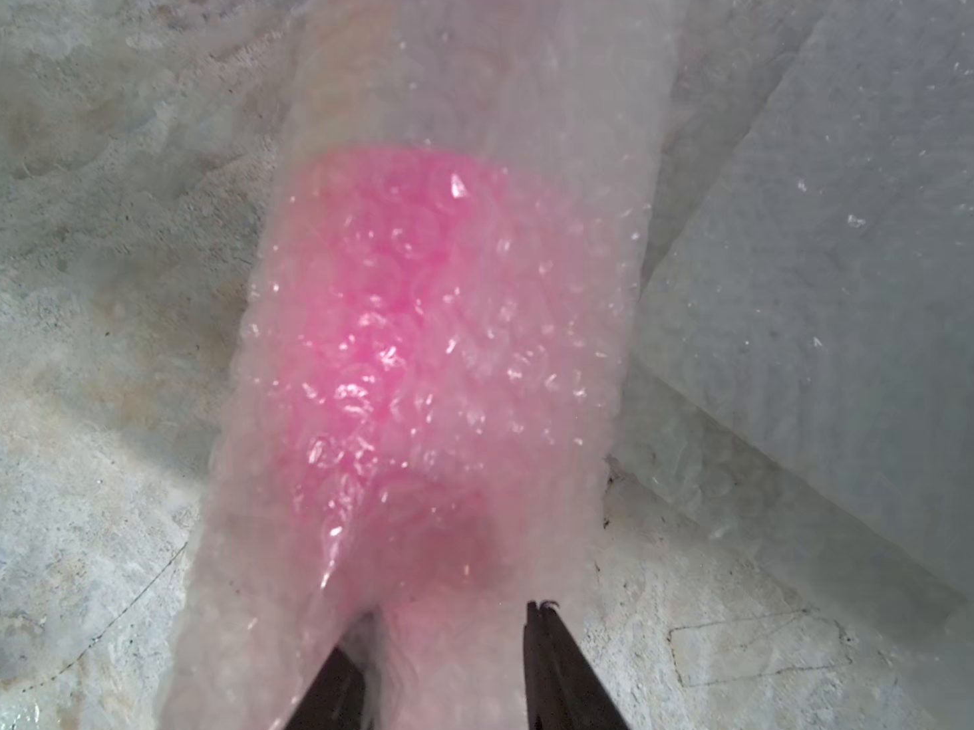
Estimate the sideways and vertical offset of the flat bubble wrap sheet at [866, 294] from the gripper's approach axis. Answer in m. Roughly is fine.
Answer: 0.14 m to the right / 0.04 m up
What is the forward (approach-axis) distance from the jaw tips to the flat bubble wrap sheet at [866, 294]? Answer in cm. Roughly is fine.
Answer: Roughly 8 cm
